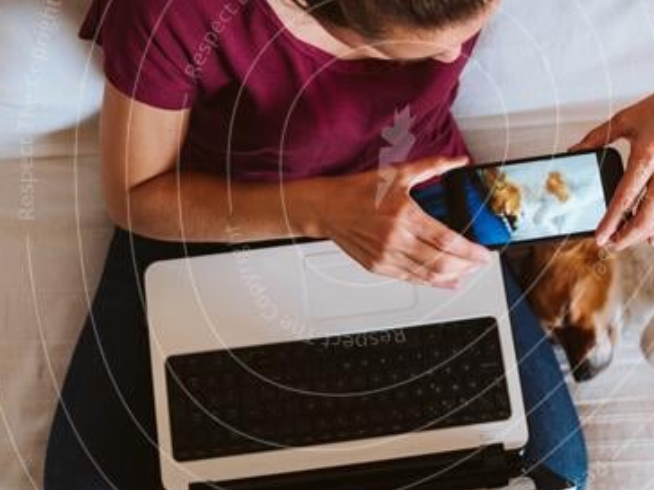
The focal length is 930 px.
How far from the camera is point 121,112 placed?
25.0 inches

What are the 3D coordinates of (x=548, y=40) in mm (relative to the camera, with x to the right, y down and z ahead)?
(182, -168, 745)

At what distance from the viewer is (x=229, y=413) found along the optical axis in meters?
0.74

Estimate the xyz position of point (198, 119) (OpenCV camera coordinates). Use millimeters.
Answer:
(-94, -93, 694)

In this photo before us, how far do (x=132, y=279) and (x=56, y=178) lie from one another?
0.14m

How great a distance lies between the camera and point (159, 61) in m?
0.60

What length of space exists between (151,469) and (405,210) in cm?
31

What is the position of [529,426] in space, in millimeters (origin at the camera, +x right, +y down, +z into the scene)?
(163, 146, 746)

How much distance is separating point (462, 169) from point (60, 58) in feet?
1.09

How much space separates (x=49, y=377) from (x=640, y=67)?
0.57 metres

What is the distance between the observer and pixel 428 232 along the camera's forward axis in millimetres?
627

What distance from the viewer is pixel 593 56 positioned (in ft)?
2.48

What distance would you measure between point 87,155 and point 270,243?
200mm

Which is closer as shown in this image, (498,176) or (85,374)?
(498,176)

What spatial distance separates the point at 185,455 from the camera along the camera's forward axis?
734 mm

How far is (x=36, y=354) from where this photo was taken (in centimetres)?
82

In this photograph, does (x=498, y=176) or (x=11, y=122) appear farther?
(x=11, y=122)

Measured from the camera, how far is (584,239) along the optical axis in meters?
0.73

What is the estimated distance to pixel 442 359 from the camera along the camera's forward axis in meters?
0.74

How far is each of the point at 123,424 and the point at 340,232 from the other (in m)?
0.25
